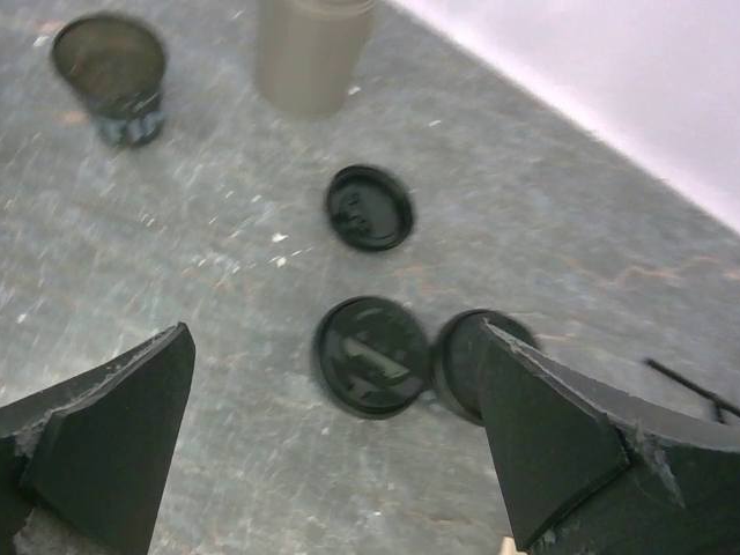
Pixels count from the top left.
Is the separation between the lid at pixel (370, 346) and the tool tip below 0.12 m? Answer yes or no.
no

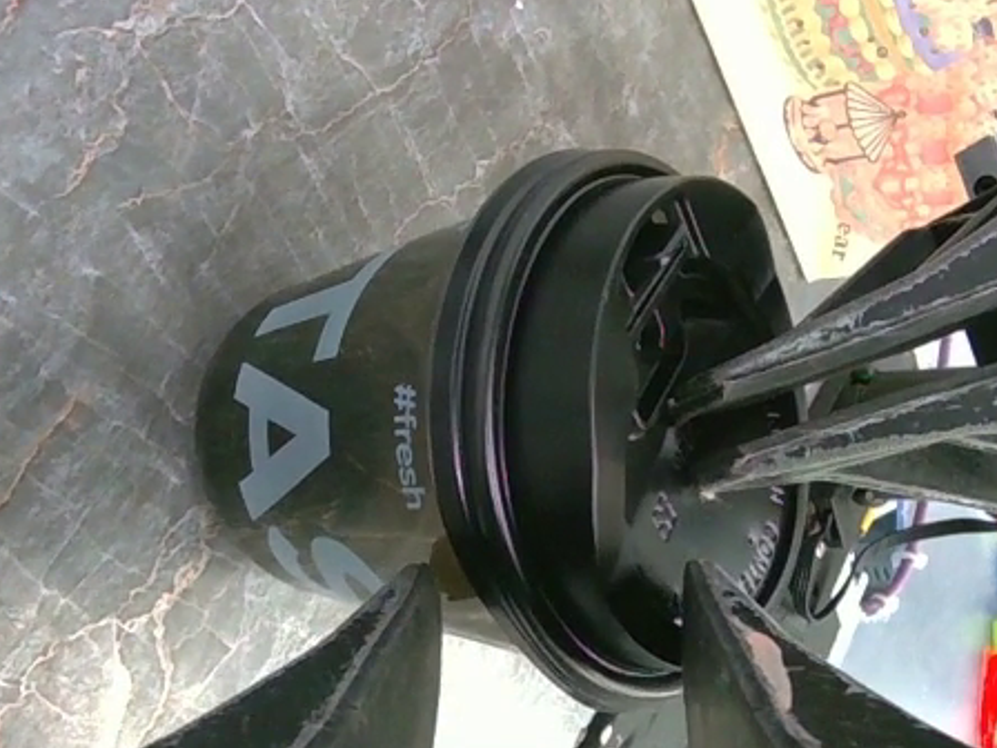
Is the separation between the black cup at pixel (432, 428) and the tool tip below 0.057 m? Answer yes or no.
yes

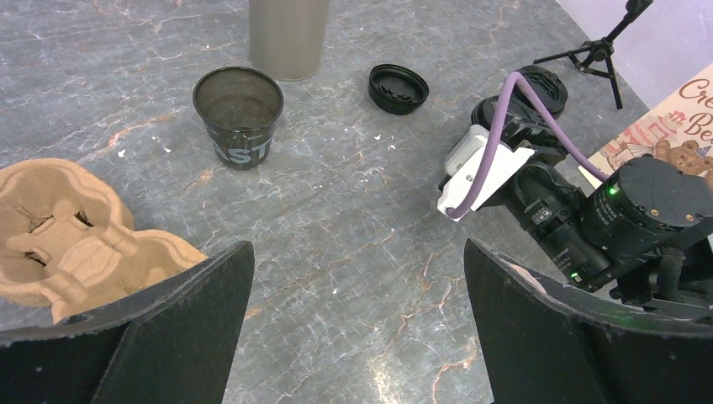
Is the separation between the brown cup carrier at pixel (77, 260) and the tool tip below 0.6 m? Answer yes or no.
yes

